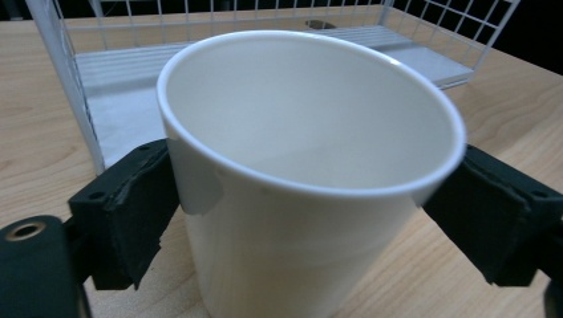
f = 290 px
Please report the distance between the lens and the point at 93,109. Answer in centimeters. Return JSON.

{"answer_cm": 19.9}

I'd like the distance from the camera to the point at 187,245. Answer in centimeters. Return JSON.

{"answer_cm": 14.5}

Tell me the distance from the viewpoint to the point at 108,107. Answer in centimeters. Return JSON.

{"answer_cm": 20.2}

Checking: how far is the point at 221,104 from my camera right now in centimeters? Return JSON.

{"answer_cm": 10.7}

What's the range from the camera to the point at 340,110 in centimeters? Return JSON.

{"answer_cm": 11.6}

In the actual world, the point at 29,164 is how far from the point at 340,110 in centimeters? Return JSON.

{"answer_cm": 18.2}

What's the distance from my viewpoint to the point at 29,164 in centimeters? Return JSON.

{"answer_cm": 16.9}

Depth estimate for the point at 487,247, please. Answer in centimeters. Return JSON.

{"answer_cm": 7.2}

